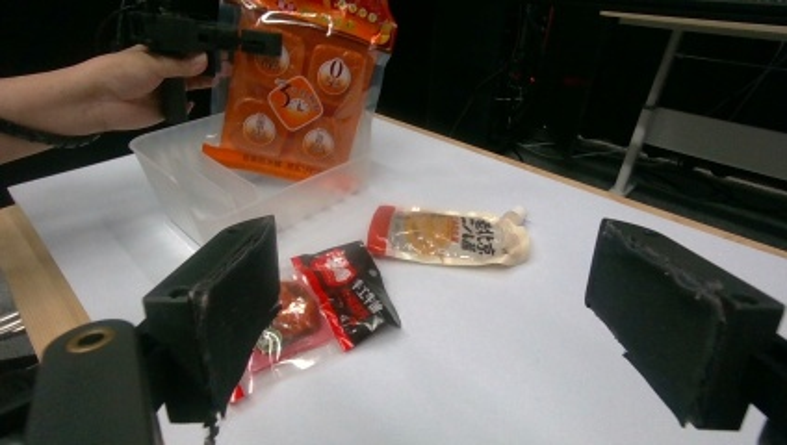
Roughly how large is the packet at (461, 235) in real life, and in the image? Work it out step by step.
Real size ≈ 16.2 cm
Opposite edges: (368, 234), (528, 237)
Size in the image = sqrt((528 - 368)^2 + (237 - 234)^2) = 160 px
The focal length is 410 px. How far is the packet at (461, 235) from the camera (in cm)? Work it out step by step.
Depth = focal length * real size / size in the image = 410 * 16.2 / 160 = 41.5 cm
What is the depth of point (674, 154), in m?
1.91
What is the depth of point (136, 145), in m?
0.40
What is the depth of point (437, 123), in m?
1.80
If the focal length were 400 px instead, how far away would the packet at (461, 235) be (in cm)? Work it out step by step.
Depth = focal length * real size / size in the image = 400 * 16.2 / 160 = 40.5 cm
